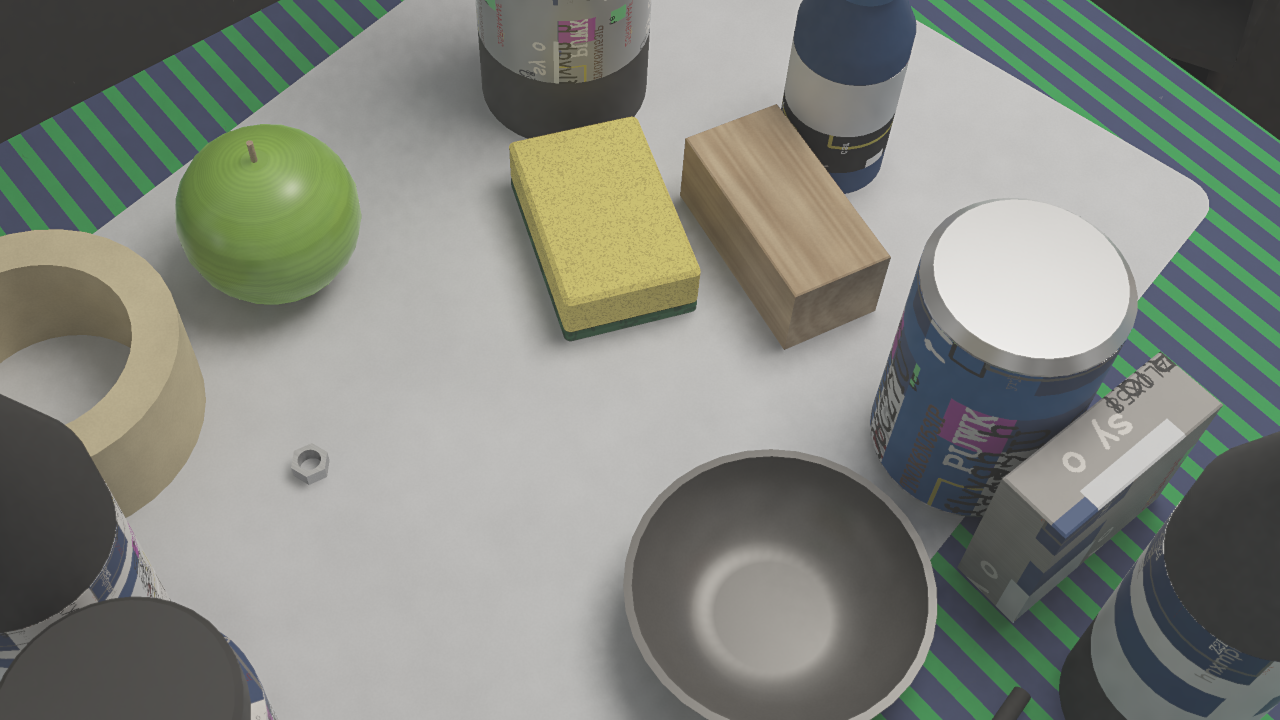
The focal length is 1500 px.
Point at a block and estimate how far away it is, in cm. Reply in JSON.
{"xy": [782, 226], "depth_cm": 60.4}
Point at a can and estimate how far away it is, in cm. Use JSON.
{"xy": [997, 347], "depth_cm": 49.0}
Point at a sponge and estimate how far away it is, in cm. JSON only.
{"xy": [603, 228], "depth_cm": 61.3}
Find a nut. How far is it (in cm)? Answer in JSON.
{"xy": [309, 454], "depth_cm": 58.0}
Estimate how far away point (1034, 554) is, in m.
0.518
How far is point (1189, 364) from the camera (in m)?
0.622
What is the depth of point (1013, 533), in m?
0.521
